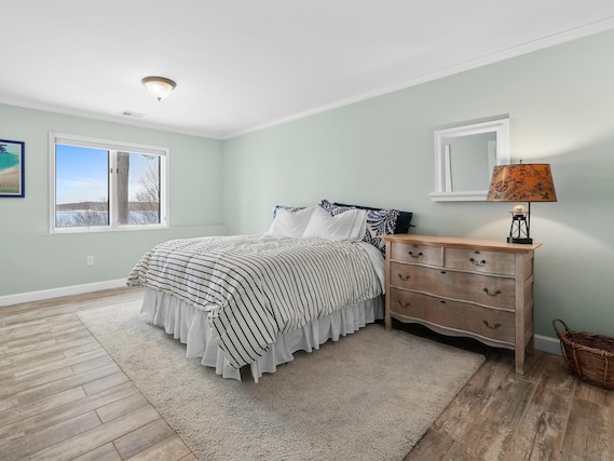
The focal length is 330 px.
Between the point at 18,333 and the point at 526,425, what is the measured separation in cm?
378

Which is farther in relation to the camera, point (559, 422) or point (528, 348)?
point (528, 348)

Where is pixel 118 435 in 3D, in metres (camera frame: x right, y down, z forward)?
(-0.91, 0.98, 1.58)

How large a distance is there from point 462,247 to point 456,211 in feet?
2.31

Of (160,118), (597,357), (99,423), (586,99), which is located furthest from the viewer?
(160,118)

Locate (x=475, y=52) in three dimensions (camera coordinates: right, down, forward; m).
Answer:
(1.37, -1.45, 2.76)

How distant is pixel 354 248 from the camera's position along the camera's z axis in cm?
294

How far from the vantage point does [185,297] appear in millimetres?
2422

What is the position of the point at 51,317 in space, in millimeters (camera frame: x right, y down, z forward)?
(-2530, 864, 3256)

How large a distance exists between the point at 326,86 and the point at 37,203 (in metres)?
3.66

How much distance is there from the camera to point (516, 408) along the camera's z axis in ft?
5.98

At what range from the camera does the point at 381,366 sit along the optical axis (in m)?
2.27

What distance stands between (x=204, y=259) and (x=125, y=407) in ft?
3.29

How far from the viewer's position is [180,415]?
5.71 feet

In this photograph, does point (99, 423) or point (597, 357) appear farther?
point (597, 357)

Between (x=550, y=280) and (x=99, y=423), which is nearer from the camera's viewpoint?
(x=99, y=423)

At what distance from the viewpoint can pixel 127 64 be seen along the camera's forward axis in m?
2.86

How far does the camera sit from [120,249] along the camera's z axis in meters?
4.60

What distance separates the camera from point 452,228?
10.1 feet

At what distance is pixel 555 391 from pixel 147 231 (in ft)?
15.9

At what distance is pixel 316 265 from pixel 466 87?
6.74 feet

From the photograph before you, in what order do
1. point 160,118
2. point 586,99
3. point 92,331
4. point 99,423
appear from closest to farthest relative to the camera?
point 99,423, point 586,99, point 92,331, point 160,118

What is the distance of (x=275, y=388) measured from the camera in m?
2.01
